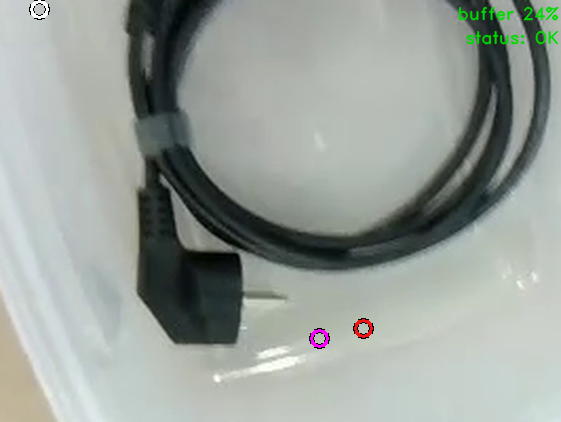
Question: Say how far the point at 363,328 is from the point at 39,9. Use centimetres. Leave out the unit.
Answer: 18.8

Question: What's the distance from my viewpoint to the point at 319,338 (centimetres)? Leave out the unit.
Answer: 32.2

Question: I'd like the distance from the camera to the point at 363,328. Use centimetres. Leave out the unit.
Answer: 32.3

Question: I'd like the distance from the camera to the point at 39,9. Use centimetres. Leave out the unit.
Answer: 28.0

